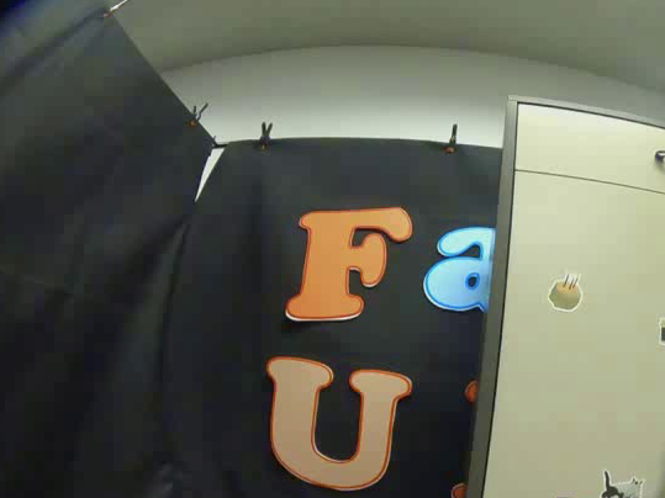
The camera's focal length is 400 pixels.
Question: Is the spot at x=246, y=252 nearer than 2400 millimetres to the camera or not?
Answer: Yes.

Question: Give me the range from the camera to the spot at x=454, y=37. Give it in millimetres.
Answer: 2034 millimetres.

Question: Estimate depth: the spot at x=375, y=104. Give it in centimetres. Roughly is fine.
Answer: 196 centimetres.

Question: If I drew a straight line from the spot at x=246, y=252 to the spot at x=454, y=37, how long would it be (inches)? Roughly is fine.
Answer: 79 inches.

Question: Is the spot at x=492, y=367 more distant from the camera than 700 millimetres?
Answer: No.

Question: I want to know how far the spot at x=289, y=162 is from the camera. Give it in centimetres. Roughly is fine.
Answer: 110 centimetres.

